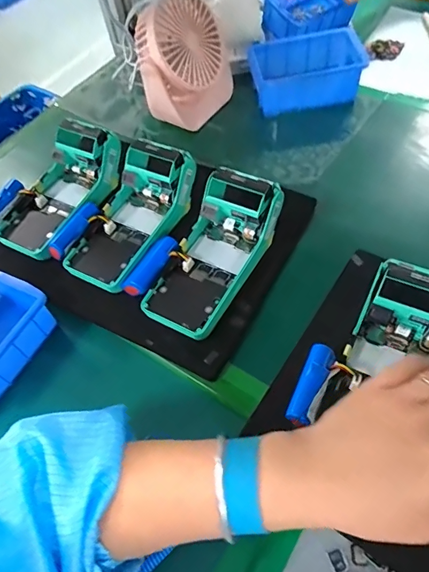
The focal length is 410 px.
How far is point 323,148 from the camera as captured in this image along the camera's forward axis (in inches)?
21.61

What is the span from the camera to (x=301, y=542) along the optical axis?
304 millimetres

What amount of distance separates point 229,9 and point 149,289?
17.62 inches

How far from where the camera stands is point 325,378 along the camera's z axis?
0.325 metres

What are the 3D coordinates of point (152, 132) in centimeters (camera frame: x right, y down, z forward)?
(-8.7, -21.5, 60.2)

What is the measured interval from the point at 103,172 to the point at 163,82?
0.142 m

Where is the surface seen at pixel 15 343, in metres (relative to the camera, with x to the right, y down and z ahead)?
(-0.187, 0.055, 0.386)

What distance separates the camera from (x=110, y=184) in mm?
503

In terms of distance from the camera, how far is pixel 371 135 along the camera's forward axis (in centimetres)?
54.0

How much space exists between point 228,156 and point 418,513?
1.633 ft

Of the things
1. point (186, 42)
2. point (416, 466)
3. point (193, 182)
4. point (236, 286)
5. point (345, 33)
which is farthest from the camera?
point (345, 33)

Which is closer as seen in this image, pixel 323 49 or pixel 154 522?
pixel 154 522

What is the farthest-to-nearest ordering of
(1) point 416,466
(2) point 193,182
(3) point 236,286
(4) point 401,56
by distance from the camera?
(4) point 401,56 → (2) point 193,182 → (3) point 236,286 → (1) point 416,466

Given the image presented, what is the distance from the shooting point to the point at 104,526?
232 millimetres

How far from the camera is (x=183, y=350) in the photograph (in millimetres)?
387

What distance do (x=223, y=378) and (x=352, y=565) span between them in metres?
0.175

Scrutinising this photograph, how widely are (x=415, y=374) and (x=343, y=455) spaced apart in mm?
72

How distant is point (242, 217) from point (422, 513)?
0.296 meters

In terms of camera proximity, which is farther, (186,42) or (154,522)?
(186,42)

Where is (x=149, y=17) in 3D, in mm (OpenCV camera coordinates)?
(-74, -302, 494)

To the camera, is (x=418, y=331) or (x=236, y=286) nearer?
(x=418, y=331)

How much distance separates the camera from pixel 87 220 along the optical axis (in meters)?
0.450

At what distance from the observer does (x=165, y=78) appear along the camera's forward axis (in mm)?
527
